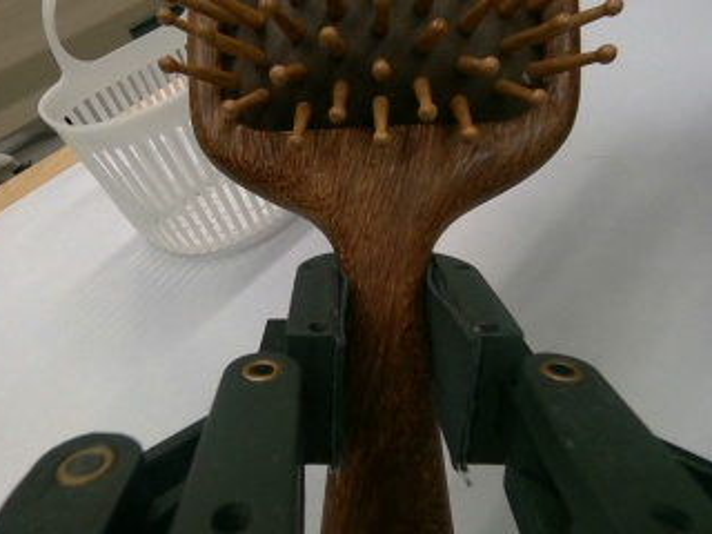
In this image, the depth of the point at column 697, row 321 is roughly 19.1 cm.
Between the point at column 557, row 455 and the point at column 134, row 92, the greater distance from the camera belongs to the point at column 134, row 92.
Measured point to point, the point at column 557, row 455 and the point at column 697, row 321 are 17.4 cm apart.
Of the point at column 348, row 132 and the point at column 110, row 250, nearest the camera position is the point at column 348, row 132.
In the real scene, the point at column 348, row 132 and the point at column 134, row 92 are separated by 23.9 cm, point to point.
